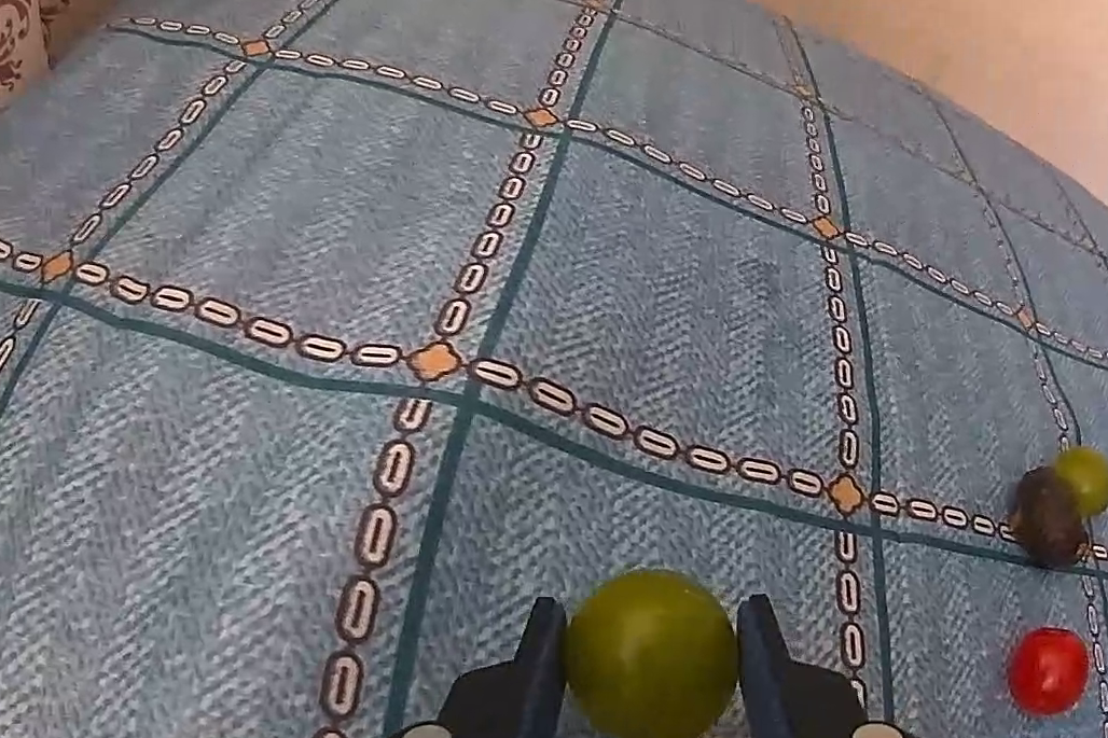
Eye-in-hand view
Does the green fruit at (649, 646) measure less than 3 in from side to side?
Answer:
Yes.
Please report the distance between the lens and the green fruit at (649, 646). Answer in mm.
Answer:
Estimated at 111 mm.
